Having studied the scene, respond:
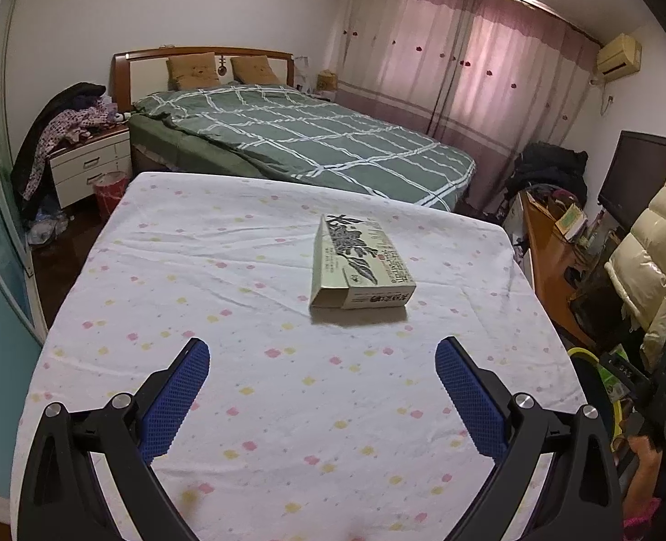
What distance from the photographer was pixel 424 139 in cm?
198.3

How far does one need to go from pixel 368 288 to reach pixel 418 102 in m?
3.06

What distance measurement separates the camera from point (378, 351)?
9.45 inches

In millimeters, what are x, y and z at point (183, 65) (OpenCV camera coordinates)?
(-1130, -1585, 1486)

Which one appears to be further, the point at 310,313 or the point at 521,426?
the point at 310,313

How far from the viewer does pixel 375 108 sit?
277.7 centimetres

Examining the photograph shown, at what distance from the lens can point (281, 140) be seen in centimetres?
118.0

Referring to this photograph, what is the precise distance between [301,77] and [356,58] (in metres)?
0.70

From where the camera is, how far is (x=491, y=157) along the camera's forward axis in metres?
2.36

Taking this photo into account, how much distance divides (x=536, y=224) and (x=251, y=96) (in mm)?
2200

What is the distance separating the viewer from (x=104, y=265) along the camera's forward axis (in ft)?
0.73

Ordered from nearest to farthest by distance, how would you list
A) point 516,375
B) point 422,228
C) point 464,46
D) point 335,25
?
point 516,375, point 422,228, point 464,46, point 335,25

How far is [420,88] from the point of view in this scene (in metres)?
2.44

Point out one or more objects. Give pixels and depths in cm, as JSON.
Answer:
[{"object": "bed", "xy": [276, 398], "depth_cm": 18.7}, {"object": "bench", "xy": [240, 421], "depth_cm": 16.7}]

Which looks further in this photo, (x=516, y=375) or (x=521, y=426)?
(x=516, y=375)

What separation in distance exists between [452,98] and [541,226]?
186.6 centimetres

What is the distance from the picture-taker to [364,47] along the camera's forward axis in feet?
8.18

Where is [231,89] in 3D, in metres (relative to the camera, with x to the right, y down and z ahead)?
(-0.783, -1.424, 1.753)
